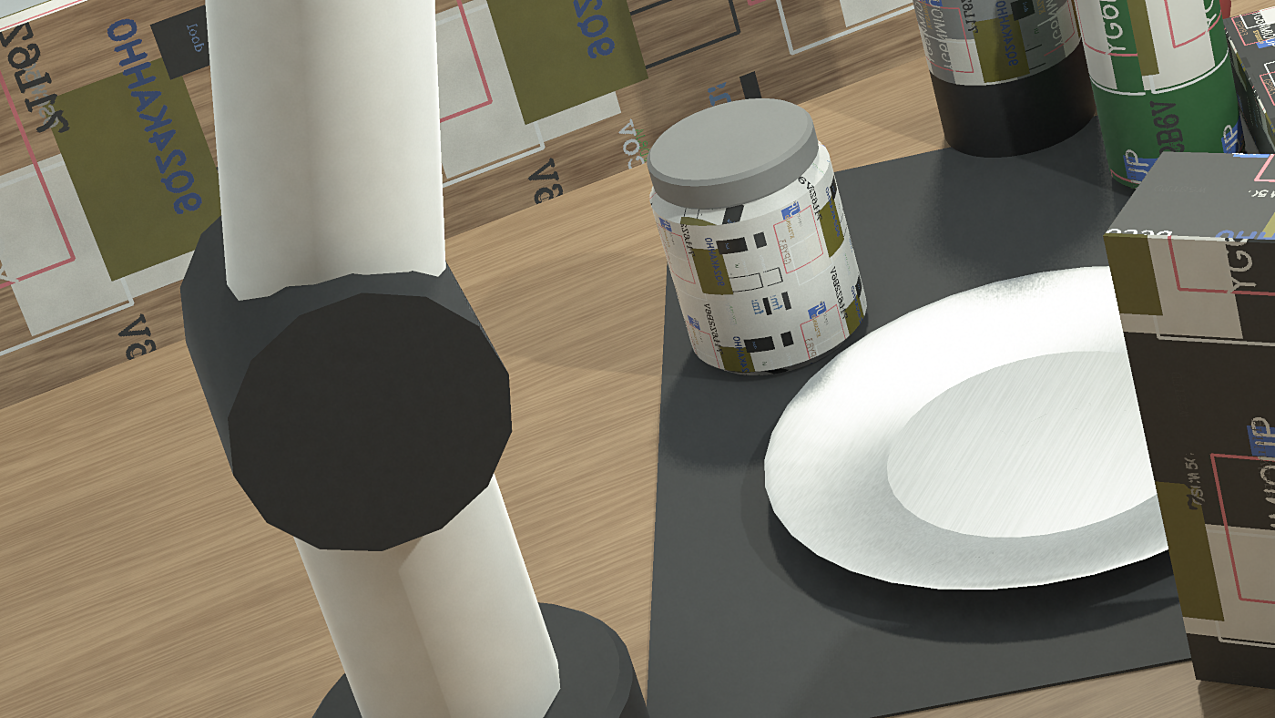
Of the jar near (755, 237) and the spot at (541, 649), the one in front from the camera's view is the spot at (541, 649).
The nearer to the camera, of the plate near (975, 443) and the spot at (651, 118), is the plate near (975, 443).
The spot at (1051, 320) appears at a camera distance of 1.35 meters.
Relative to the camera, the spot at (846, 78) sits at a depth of 1.80 meters.
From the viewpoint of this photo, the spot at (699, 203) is 1.35 meters away.
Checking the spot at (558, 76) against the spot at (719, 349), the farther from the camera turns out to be the spot at (558, 76).
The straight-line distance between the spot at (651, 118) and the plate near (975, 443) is 0.52 meters.
